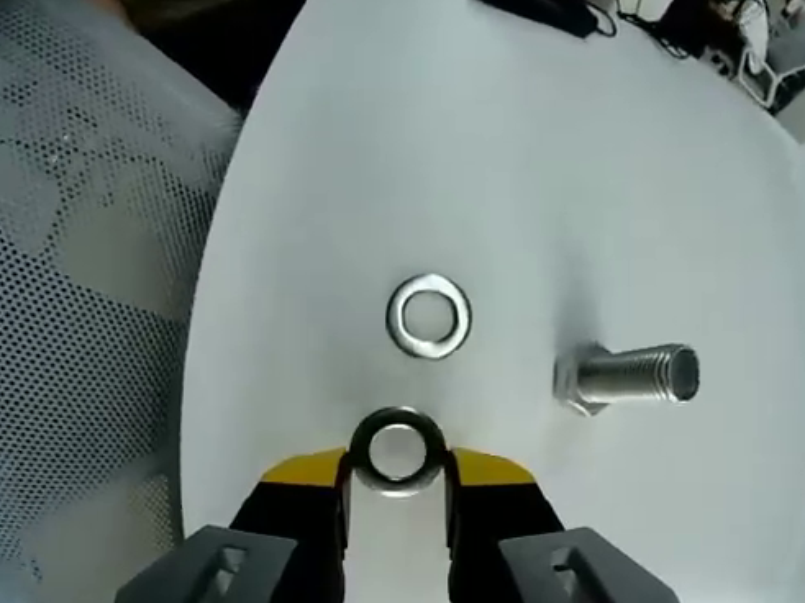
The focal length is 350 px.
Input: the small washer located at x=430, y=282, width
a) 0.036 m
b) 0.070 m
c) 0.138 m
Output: a
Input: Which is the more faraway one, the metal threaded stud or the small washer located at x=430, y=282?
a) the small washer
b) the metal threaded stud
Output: a
